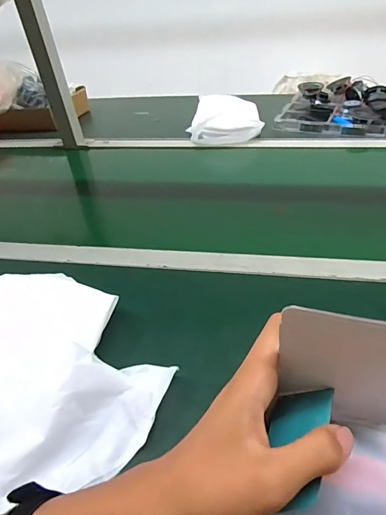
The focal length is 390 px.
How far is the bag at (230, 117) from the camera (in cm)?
102.5
